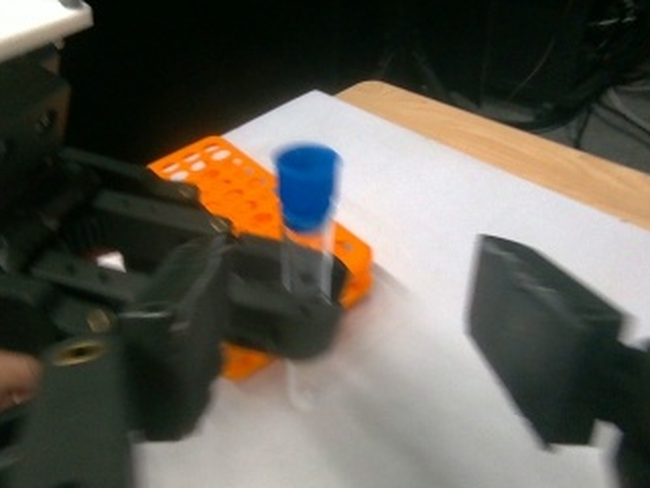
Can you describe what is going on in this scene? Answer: Black robotic gripper parts are over a table covered with a white sheet. A clear tube with a blue cap is held upright near an orange rack with holes. The background is dark, with some cables at the upper right.
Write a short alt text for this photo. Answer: Black grippers and a blue-capped clear tube beside an orange perforated rack on a white-covered table.
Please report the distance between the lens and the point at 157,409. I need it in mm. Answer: About 68 mm
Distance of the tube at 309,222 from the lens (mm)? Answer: About 114 mm
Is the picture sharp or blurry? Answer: It is rather blurry, with soft edges on most objects.
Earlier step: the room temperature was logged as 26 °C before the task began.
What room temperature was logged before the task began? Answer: 26 °C
